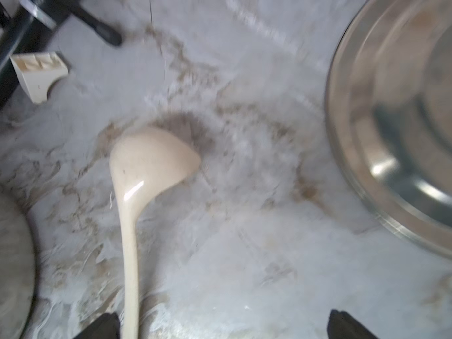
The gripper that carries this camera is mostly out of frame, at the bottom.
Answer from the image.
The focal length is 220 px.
Please report the left/right offset of the cream-white plastic ladle from the gripper.
6.5 centimetres to the left.
How much distance separates the camera from the cream-white plastic ladle?
About 19.2 centimetres.
